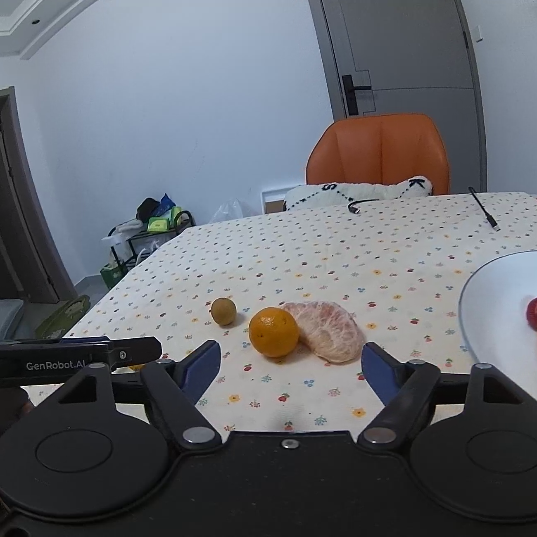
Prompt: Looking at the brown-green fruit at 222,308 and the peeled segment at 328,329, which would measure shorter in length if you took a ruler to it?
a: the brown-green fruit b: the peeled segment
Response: a

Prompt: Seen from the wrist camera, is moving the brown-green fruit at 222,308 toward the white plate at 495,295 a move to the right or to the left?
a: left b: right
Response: b

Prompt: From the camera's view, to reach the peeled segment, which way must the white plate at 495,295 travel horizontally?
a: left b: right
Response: a

